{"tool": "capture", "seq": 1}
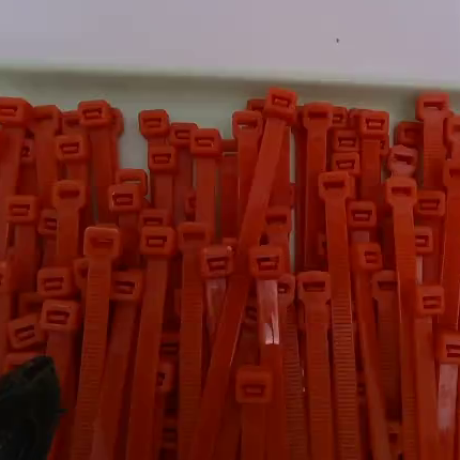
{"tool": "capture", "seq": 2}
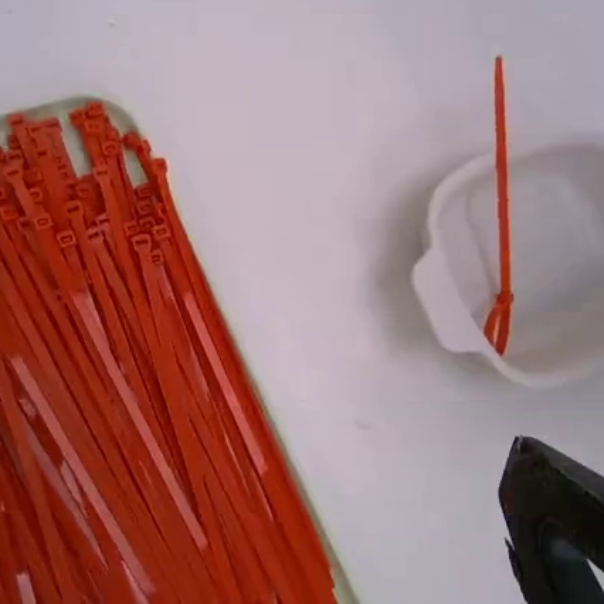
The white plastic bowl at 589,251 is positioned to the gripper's right.
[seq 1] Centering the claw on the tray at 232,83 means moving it 0.4 inches to the left and 2.1 inches up.
